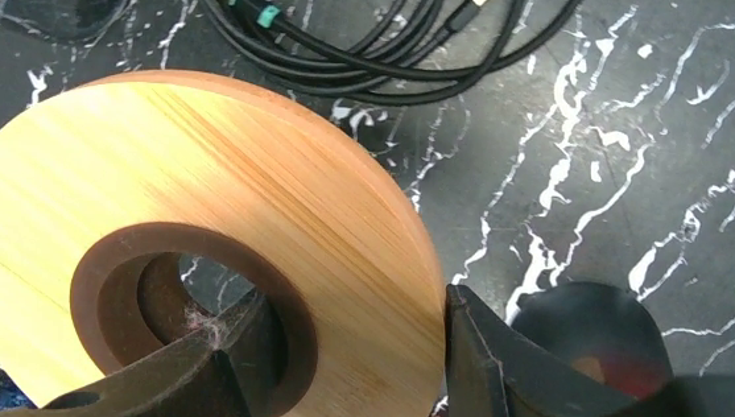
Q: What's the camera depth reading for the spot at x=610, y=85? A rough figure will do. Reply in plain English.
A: It's roughly 31 centimetres from the lens.
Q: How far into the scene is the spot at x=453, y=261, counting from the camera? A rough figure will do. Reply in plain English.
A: The depth is 34 centimetres.
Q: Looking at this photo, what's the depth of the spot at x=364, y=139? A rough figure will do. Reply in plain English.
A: The depth is 33 centimetres.
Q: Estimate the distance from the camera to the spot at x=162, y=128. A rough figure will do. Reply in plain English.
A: I'd say 11 centimetres.
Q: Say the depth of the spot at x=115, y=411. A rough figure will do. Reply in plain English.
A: I'd estimate 7 centimetres.
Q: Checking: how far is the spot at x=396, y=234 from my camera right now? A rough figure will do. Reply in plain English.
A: Estimated at 12 centimetres.
